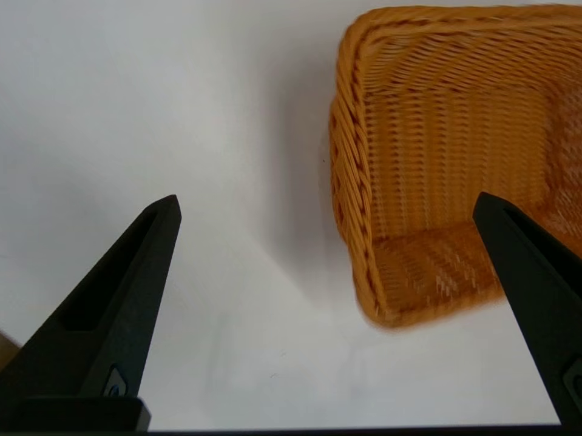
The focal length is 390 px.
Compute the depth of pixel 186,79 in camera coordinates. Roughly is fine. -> 27 cm
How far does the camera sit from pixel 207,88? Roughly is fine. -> 27 cm
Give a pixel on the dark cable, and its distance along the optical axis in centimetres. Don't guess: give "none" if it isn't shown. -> none
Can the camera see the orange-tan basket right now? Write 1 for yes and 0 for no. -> 1
